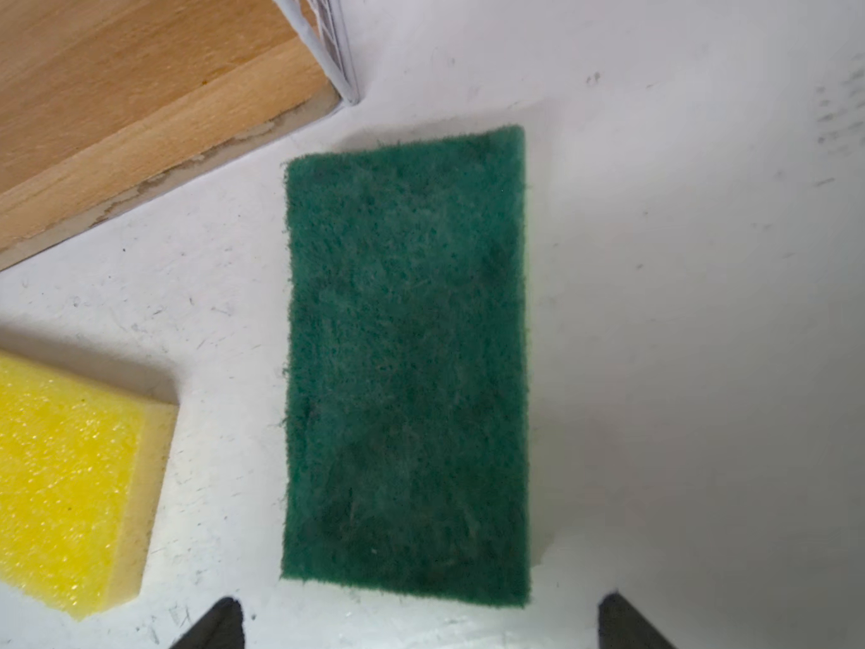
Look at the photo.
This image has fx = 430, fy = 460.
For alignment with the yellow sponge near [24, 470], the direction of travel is left.
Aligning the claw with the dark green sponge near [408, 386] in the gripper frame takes 0 cm to the left and 3 cm up.
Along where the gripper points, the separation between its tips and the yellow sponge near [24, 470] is 6 cm.
